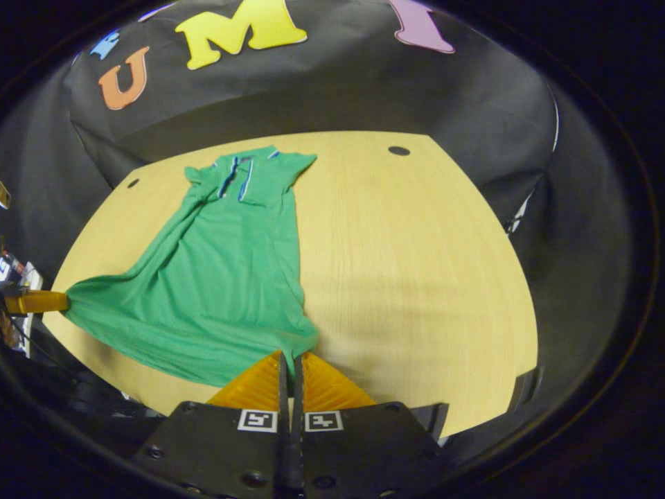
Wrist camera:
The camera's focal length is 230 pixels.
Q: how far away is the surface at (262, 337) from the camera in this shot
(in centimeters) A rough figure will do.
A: Roughly 19 centimeters
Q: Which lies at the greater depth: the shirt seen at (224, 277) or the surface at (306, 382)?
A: The shirt seen at (224, 277)
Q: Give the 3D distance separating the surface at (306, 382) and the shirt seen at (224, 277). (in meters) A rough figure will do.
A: Roughly 0.22 meters
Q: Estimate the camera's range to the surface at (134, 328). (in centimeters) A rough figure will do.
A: Roughly 18 centimeters
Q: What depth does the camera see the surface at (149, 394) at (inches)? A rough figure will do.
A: Roughly 6 inches
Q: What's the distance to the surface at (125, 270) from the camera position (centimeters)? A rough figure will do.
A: Roughly 27 centimeters
